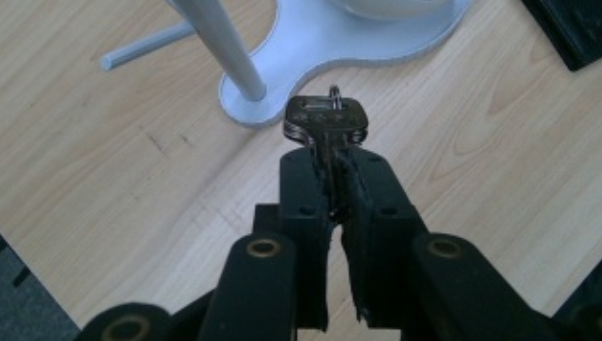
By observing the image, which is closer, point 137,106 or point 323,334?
point 323,334

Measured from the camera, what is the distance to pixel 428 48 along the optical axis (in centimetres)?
33.3

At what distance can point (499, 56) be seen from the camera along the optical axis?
338 millimetres

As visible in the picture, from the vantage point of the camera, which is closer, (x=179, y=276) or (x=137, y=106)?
(x=179, y=276)

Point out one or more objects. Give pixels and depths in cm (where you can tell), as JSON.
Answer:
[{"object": "post", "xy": [198, 10], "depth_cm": 19.4}, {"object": "small metal key", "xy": [324, 119]}]

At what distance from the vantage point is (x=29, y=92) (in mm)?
363

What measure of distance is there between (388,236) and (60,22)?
40.5 centimetres

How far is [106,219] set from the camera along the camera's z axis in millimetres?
342

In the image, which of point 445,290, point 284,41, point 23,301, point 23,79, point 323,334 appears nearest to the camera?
point 445,290

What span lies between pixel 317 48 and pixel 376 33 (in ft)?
0.162

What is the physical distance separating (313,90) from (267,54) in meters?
0.048

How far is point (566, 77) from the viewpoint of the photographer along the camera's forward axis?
1.089 feet

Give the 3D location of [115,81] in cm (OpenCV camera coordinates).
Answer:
(-16.3, -7.9, 35.9)

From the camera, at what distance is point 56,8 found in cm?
37.3

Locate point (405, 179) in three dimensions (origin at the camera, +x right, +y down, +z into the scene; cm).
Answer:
(8.2, 0.7, 33.0)

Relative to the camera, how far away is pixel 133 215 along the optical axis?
0.341 m

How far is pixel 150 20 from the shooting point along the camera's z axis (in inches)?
14.36

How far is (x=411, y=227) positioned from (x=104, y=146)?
0.333 m
